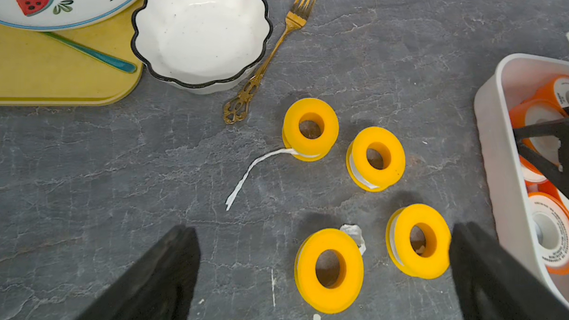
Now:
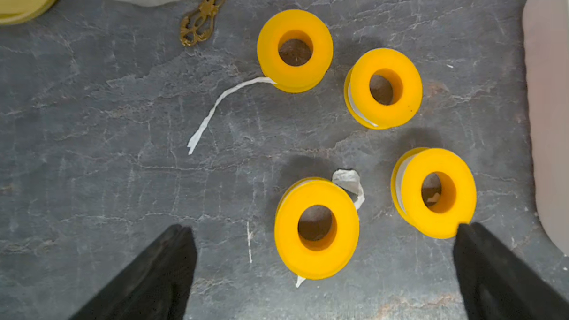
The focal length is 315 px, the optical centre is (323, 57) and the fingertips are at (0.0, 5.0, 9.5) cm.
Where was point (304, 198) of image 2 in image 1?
[319, 243]
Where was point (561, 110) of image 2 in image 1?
[505, 172]
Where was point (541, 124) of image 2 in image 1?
[495, 186]
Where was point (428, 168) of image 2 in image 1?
[415, 219]
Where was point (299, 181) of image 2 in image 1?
[314, 232]
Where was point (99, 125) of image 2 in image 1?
[157, 185]
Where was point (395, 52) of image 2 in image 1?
[383, 129]
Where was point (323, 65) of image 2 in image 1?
[331, 140]
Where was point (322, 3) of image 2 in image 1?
[328, 94]
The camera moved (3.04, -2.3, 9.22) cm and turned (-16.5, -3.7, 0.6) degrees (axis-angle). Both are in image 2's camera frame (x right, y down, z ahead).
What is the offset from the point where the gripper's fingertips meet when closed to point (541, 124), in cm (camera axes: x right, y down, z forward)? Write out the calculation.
Same point in image 1: (495, 186)
Lens distortion: small, but non-square pixels can throw off triangulation
Depth ≈ 25.7 cm
Right of the camera ≈ 17.9 cm
Down from the camera ≈ 5.1 cm
Offset = (right, down, depth) − fingertips = (17.9, 5.1, 25.7) − (0.0, 5.0, 9.5) = (17.9, 0.1, 16.2) cm
Between the fingers? no
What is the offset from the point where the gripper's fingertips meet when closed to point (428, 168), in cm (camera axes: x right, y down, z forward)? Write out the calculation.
Same point in image 1: (415, 219)
Lens distortion: small, but non-square pixels can throw off triangulation
Depth ≈ 23.4 cm
Right of the camera ≈ 7.9 cm
Down from the camera ≈ 7.7 cm
Offset = (right, down, depth) − fingertips = (7.9, 7.7, 23.4) − (0.0, 5.0, 9.5) = (7.9, 2.7, 13.9) cm
Between the fingers? no
